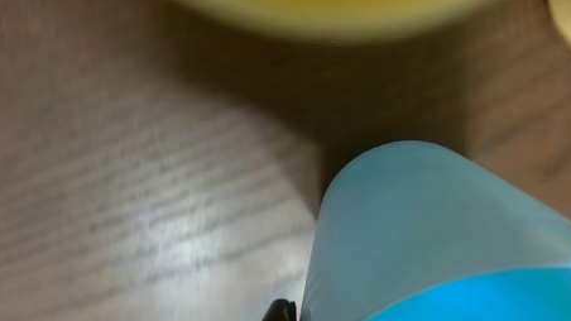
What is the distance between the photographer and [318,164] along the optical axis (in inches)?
5.52

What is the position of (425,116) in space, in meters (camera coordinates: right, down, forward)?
(0.047, -0.015, 0.138)

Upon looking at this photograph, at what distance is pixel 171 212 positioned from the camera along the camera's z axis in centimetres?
14.1

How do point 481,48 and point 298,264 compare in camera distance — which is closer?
point 481,48

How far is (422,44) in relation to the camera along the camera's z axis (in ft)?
0.424

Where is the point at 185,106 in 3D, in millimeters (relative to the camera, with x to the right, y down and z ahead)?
(-31, -16, 129)

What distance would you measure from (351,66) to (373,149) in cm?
2.9

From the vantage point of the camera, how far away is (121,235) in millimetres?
142

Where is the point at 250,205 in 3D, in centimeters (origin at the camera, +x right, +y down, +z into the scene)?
(-1.2, 1.6, 14.3)

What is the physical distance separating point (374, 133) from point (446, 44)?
0.117 ft

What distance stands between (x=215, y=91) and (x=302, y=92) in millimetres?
27

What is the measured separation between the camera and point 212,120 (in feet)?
0.431

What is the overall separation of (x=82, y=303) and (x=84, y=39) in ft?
0.310

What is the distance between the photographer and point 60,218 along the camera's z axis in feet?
0.452

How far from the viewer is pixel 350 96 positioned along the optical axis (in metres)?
0.133

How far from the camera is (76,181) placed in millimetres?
134

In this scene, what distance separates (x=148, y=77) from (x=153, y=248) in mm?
60

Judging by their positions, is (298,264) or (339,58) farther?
(298,264)

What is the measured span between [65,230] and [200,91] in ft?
0.221

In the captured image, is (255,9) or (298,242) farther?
(298,242)

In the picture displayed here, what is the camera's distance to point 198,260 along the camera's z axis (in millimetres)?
149
